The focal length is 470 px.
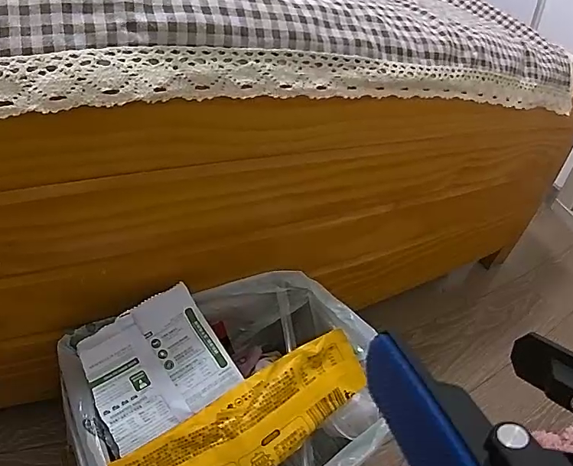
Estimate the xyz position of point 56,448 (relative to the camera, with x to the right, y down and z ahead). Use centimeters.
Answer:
(-24.3, 24.8, 44.0)

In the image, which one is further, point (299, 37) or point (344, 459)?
point (344, 459)

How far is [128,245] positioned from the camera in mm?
339

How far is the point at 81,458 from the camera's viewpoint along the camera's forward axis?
0.32 meters

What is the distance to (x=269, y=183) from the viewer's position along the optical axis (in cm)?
37.6

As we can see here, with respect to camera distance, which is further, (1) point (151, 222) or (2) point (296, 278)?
(2) point (296, 278)

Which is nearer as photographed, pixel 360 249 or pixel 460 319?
pixel 360 249

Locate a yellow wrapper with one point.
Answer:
[244, 433]

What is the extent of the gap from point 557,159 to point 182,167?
2.383 feet

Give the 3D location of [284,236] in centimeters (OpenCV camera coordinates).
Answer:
(-0.1, 0.3, 43.8)

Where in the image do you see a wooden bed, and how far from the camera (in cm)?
[60, 212], 28.5 cm

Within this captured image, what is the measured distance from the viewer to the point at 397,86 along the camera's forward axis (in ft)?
1.25

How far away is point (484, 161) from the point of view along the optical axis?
57.1 centimetres

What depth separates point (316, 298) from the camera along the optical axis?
1.516 feet

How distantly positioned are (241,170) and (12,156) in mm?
167

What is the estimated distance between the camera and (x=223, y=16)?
0.918 ft

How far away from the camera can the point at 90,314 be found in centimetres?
37.1

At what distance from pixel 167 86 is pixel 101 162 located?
66 millimetres

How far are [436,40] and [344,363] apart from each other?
30.0cm
